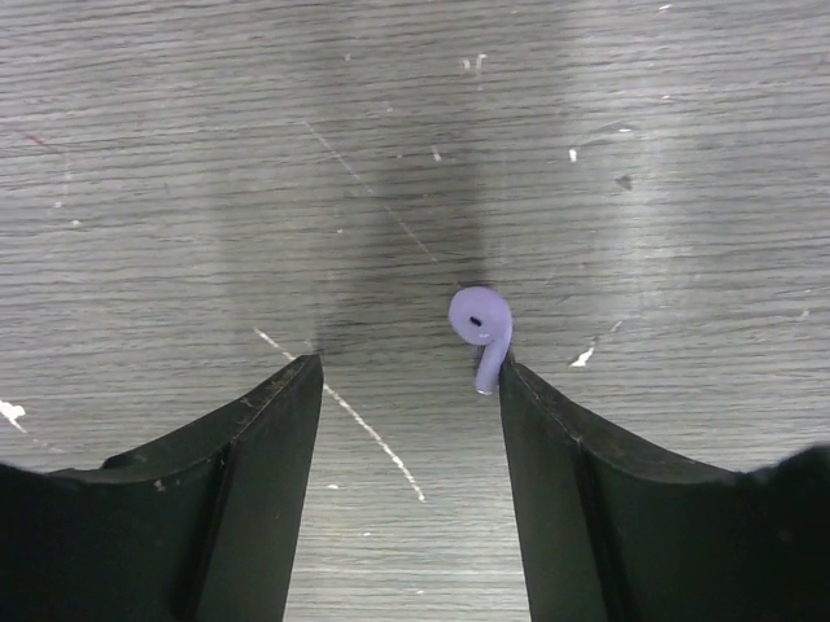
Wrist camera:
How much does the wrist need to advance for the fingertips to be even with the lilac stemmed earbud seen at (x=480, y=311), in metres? about 0.007 m
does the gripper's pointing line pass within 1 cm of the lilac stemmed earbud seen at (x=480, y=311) no
